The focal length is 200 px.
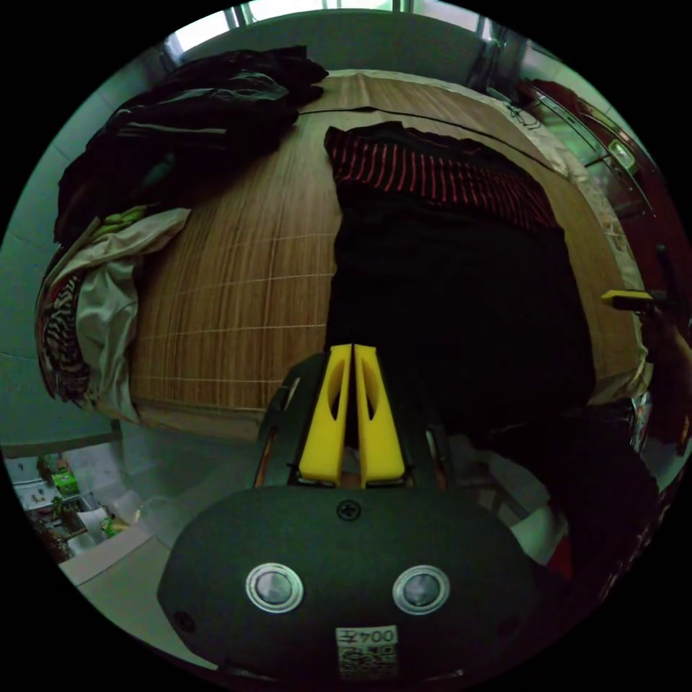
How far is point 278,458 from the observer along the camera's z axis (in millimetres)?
63

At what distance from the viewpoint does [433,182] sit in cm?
28.0

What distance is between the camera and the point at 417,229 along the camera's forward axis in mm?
269

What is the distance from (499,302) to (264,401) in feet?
1.216

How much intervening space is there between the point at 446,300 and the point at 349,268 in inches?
5.51

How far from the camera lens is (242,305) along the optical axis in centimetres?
26.3

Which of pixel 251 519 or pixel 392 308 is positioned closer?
pixel 251 519

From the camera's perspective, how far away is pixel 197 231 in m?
0.286

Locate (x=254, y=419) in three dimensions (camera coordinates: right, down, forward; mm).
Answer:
(-126, 89, 245)

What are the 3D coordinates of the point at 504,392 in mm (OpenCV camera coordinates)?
(227, 58, 240)

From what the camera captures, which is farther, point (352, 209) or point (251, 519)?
point (352, 209)

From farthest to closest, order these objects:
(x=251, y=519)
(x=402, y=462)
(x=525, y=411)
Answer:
(x=525, y=411) → (x=402, y=462) → (x=251, y=519)

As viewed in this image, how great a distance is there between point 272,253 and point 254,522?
12.54 inches

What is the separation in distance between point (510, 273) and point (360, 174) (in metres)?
0.314

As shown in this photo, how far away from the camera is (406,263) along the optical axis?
0.263 metres

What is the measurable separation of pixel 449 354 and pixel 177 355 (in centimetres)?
40.5

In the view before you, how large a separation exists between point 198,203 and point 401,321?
493 mm

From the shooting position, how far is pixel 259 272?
270mm

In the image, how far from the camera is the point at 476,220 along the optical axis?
27.6 centimetres

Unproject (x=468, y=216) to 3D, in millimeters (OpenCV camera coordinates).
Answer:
(215, -243, 276)

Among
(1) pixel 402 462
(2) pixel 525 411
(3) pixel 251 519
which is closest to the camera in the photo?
(3) pixel 251 519

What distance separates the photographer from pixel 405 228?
0.268 m

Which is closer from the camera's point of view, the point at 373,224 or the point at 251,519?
the point at 251,519
